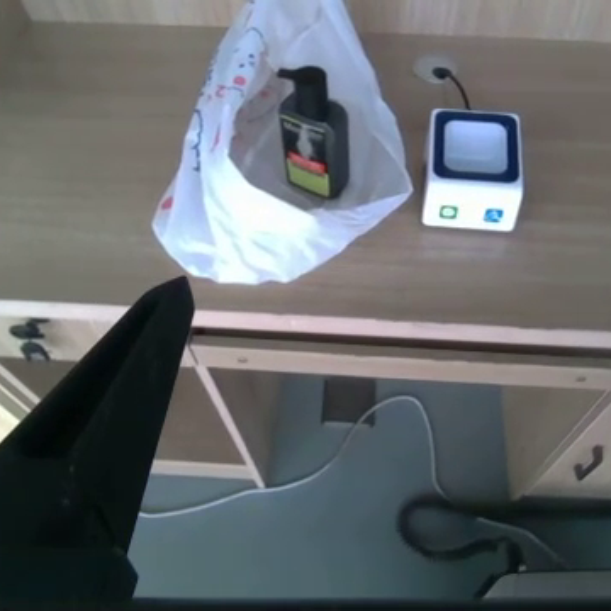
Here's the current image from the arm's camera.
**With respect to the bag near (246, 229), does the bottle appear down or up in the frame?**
up

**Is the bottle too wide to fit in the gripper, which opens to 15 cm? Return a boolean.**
False

